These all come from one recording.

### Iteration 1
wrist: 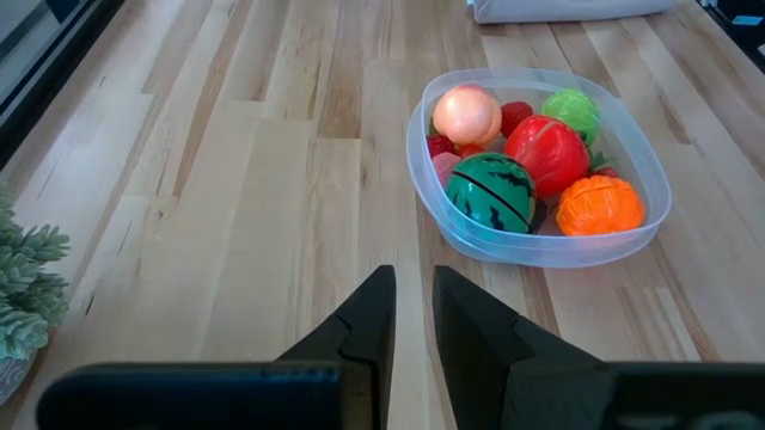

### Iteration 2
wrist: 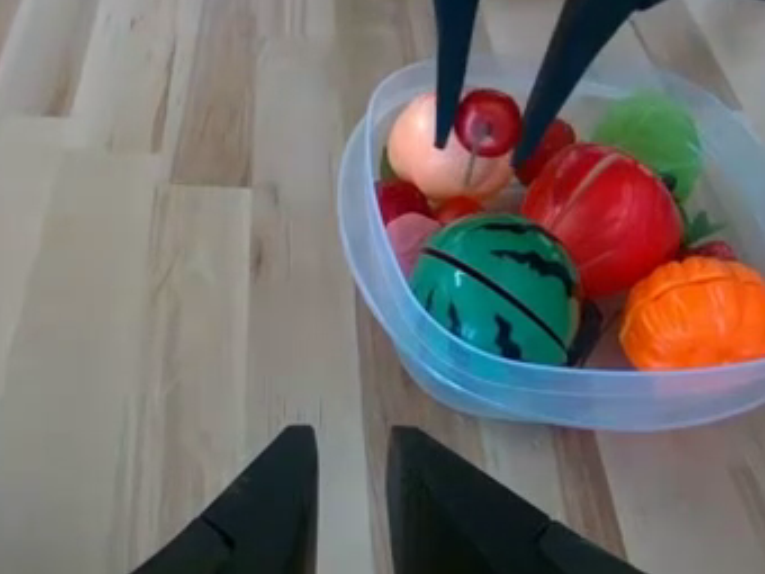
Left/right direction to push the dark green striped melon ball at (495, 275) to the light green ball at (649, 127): right.
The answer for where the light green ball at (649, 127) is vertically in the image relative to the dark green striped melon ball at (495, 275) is up.
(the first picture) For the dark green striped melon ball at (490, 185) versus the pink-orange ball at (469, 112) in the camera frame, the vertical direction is down.
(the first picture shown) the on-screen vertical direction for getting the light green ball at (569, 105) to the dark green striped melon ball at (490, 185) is down
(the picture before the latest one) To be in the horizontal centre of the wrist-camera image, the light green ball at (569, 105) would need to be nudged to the left.
